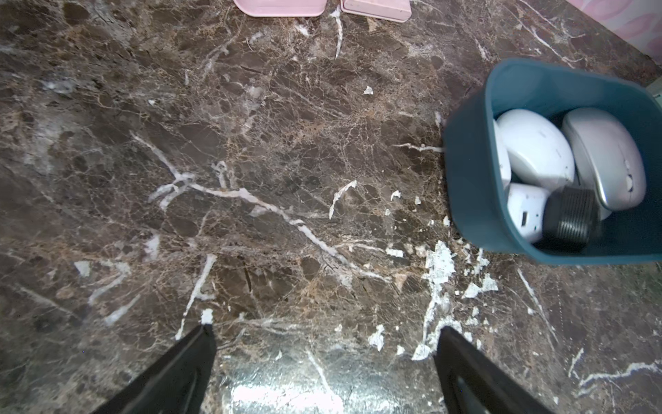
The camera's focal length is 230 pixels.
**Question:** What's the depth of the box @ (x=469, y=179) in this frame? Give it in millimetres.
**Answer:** 205 millimetres

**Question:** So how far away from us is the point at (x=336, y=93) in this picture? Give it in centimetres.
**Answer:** 22.3 centimetres

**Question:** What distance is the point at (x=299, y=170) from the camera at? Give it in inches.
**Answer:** 7.9 inches

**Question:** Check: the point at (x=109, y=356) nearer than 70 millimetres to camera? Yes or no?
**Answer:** No

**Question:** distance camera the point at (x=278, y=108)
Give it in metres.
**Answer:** 0.204 metres

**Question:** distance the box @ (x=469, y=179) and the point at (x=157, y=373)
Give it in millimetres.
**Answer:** 235 millimetres

